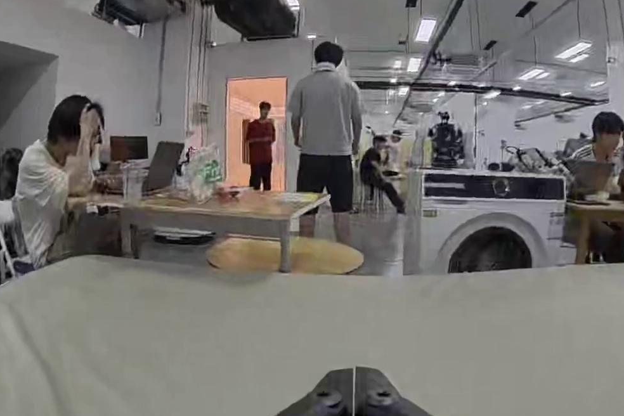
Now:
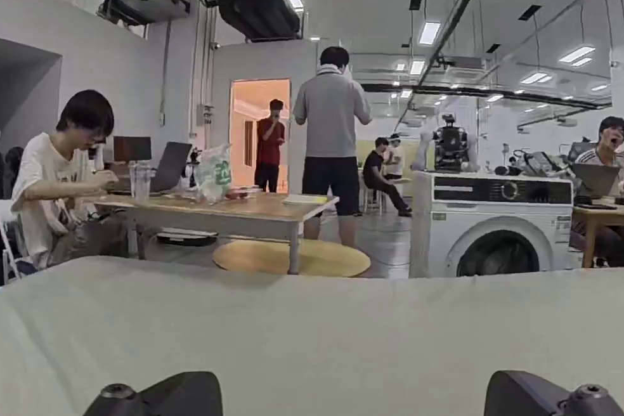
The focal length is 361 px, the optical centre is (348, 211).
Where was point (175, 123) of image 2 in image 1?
[172, 122]
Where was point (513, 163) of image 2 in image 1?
[507, 160]
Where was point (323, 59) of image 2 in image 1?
[318, 57]
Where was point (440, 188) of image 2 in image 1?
[431, 185]
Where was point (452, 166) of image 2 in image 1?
[447, 163]
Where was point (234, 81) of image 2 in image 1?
[230, 79]
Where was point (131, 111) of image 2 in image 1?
[127, 111]
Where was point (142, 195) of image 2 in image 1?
[134, 195]
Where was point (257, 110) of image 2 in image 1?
[252, 108]
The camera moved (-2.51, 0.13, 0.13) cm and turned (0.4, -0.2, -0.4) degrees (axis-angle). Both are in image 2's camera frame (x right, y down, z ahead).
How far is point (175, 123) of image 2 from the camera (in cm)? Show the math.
Match in image 1: (172, 122)
Lens distortion: too large to triangulate
Depth ≈ 554.7 cm
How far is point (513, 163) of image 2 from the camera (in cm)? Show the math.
Match in image 1: (507, 160)
Lens distortion: too large to triangulate
Depth ≈ 165.5 cm
